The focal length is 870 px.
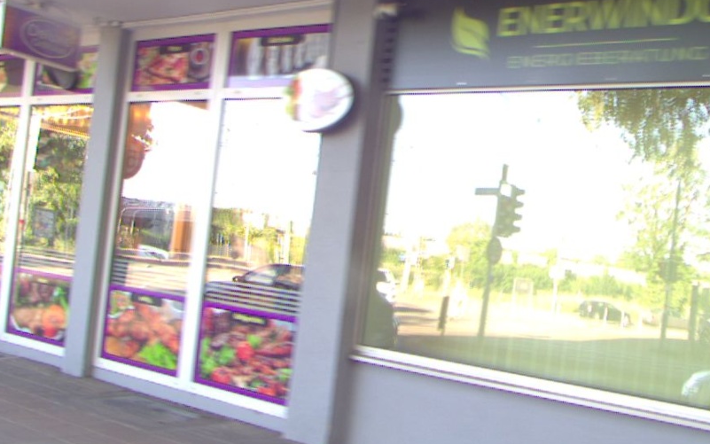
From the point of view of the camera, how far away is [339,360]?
6.19m

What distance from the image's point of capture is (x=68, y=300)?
8.75 metres

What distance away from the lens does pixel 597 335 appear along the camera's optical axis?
5682 millimetres

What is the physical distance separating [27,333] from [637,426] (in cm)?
650

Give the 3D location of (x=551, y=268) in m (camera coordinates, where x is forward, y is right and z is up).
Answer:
(6.01, 1.38, -0.31)

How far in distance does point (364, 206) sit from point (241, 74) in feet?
5.81

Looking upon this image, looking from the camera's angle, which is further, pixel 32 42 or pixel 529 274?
pixel 32 42

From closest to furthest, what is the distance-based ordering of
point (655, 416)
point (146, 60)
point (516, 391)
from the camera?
point (655, 416) → point (516, 391) → point (146, 60)

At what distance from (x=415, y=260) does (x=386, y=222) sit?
17.6 inches

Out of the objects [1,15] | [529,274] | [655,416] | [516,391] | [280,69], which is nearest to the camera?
[655,416]

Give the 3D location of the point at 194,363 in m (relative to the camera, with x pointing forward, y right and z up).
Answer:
(7.37, -1.32, -1.14)

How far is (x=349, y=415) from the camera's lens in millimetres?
6243

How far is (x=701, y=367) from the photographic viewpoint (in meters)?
5.20

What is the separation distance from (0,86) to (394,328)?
565cm

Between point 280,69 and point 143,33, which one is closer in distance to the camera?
point 280,69

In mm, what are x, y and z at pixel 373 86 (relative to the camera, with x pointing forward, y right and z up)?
(6299, 144, 919)

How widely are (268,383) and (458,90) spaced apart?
8.50 ft

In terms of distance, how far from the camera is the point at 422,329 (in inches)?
261

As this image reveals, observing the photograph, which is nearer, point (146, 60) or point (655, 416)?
point (655, 416)

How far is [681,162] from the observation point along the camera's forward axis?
17.8 ft

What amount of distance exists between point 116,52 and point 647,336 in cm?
545

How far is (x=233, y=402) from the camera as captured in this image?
22.9ft

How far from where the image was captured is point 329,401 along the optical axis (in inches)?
243
